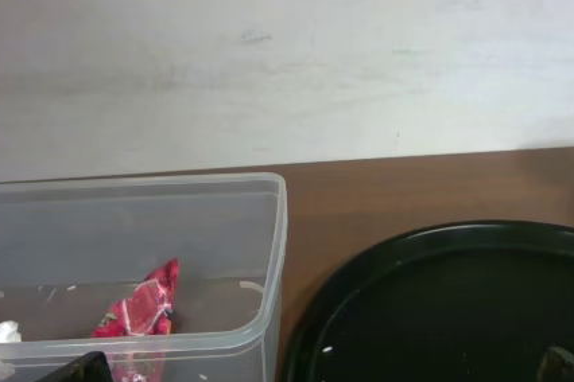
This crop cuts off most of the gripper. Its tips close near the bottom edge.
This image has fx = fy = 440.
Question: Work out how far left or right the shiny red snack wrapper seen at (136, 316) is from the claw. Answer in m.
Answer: left: 0.149 m

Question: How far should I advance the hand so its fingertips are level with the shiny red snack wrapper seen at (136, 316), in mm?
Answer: about 200 mm

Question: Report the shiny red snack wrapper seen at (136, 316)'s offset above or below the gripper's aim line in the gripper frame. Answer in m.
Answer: down: 0.146 m

